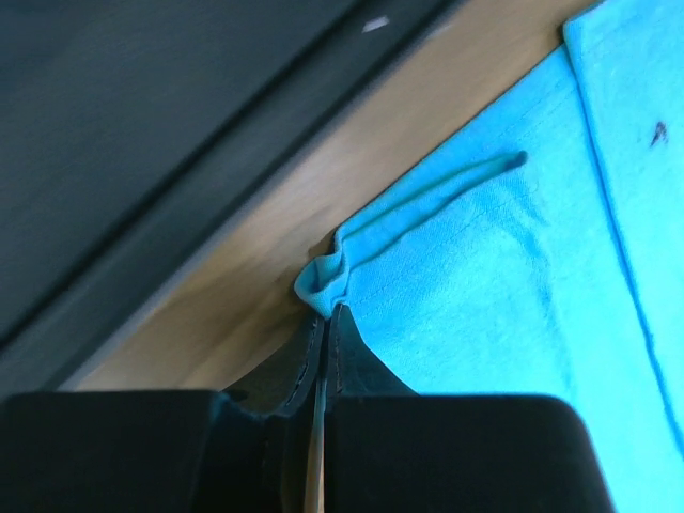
> is the spot at x=566, y=139 more distant from the lens than the spot at x=52, y=338
yes
> When you look at this picture and think about how far things are from the camera, which would you say is nearer, the spot at x=356, y=40 or the spot at x=588, y=235?
spot at x=356, y=40
> What's the as-the-crow-flies distance from the spot at x=52, y=338 to the spot at x=588, y=235 in cm?
21.5
> Report the depth value at the spot at x=440, y=350. (Unit: cm)
17.7
> Depth order question: does the spot at x=105, y=261 come after the spot at x=473, y=98 going away from the camera?
no
